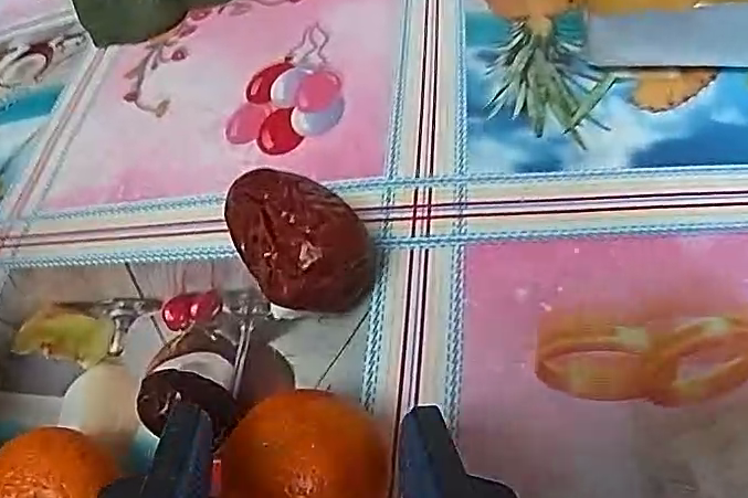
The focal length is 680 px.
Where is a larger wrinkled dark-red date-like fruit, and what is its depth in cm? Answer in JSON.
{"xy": [298, 246], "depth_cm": 15.2}
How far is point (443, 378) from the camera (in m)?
0.147
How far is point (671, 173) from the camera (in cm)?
15.8
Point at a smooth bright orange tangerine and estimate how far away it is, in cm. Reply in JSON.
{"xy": [304, 467], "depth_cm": 12.0}
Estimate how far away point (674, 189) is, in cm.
15.5
